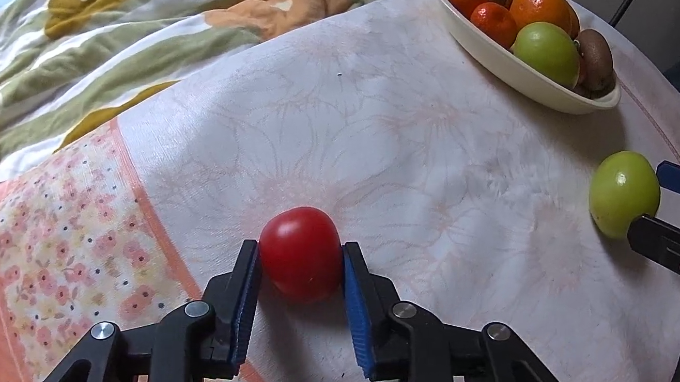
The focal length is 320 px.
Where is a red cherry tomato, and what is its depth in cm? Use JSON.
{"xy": [301, 251], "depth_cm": 10.5}
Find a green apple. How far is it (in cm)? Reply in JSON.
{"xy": [542, 46], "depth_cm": 14.8}
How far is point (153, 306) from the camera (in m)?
0.112
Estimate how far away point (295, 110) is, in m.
0.167
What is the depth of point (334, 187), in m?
0.144
